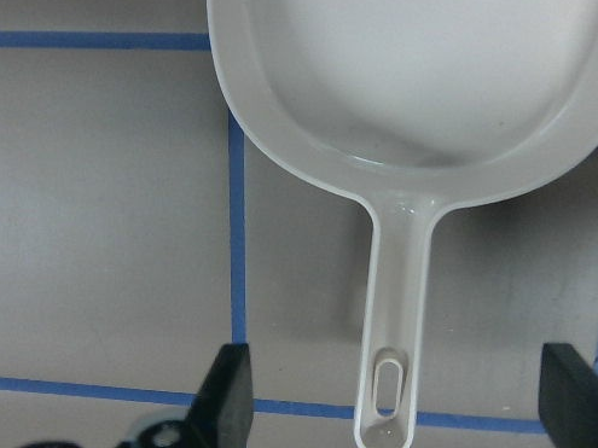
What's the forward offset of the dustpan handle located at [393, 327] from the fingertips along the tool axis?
Around 11.6 cm.
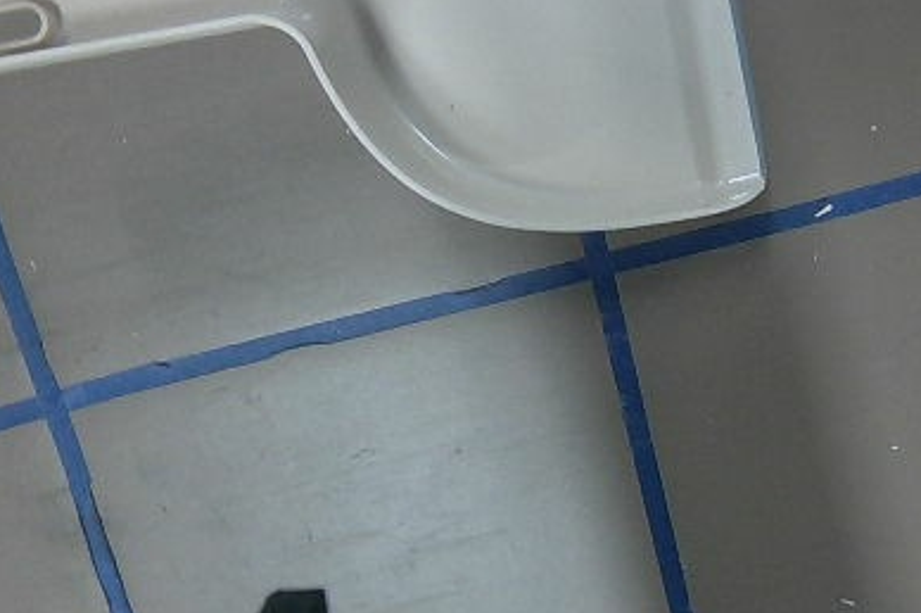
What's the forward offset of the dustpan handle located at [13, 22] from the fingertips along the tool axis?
Around 21.8 cm.
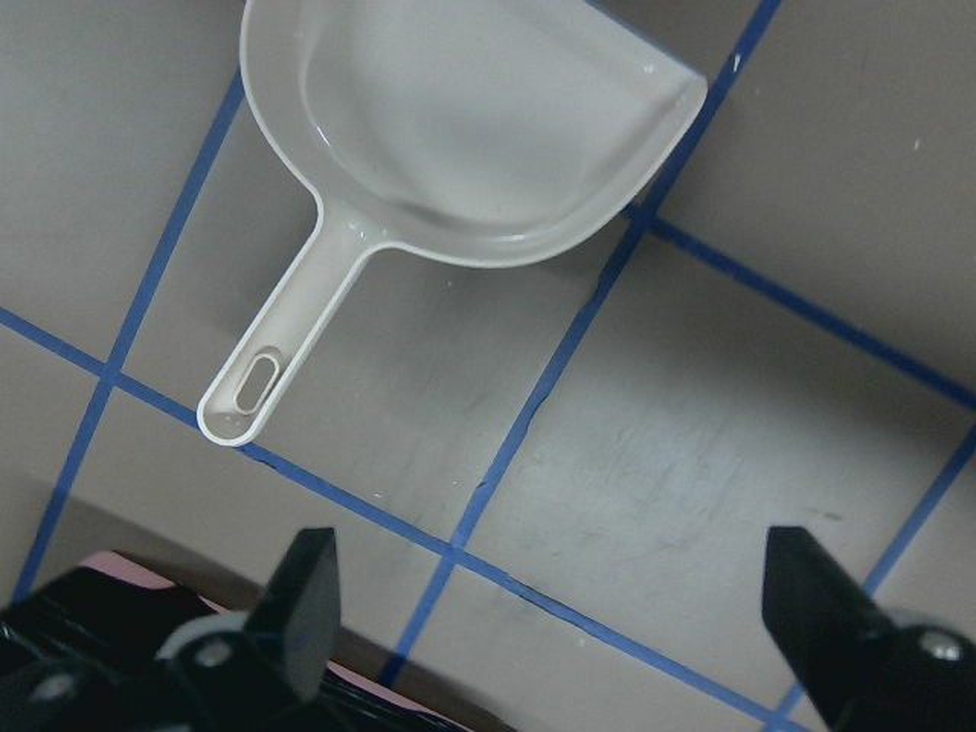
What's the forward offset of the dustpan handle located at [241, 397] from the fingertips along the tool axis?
Around 18.7 cm.
